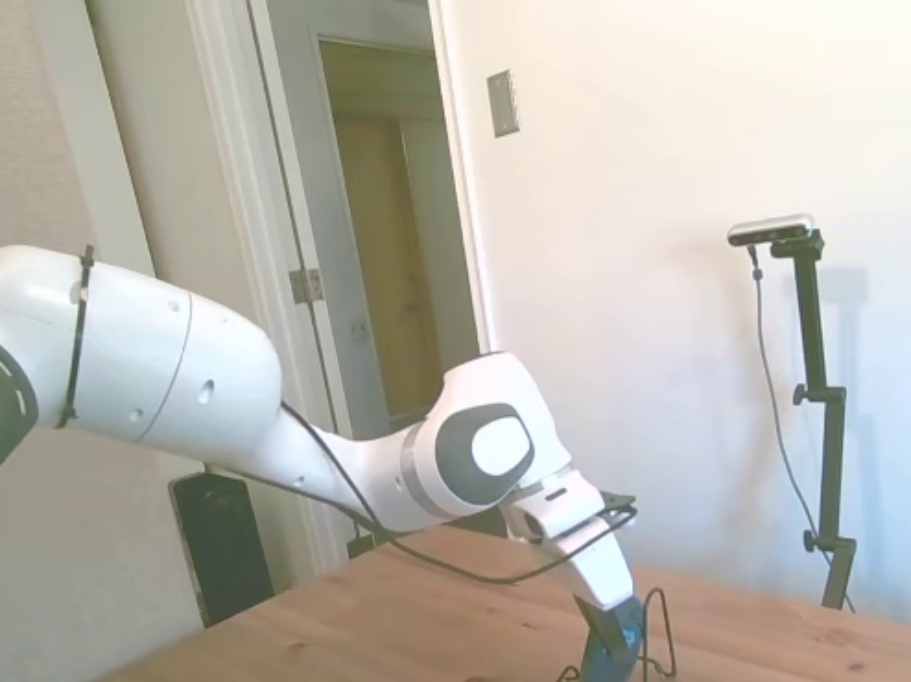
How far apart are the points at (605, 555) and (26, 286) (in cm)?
46.1
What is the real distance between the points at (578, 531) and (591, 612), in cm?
11.7
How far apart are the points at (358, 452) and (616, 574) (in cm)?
26.4
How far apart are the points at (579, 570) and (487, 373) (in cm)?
19.9
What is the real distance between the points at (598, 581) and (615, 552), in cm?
3.0
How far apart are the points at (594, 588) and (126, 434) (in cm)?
38.5
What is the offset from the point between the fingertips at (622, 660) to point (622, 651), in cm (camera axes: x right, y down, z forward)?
-0.1, -1.3, -1.1
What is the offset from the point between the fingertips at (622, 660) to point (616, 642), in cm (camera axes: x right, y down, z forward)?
-0.7, -2.3, -1.5
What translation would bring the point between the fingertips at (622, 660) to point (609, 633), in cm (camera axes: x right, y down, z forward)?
-1.5, -3.4, -2.0
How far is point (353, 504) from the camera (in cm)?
66.7
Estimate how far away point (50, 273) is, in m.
0.413
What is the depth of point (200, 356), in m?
0.454
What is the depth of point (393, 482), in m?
0.641
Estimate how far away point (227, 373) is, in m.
0.466
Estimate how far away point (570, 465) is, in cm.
70.8
